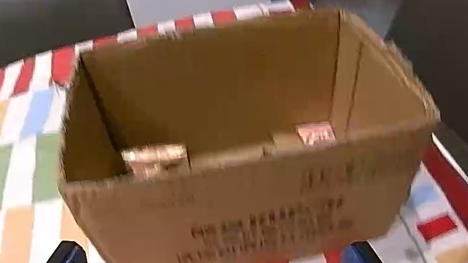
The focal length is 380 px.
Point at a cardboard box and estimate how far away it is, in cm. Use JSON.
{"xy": [212, 90], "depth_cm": 34.3}
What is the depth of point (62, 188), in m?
0.197
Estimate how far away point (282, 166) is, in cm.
20.5
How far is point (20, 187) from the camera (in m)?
0.404
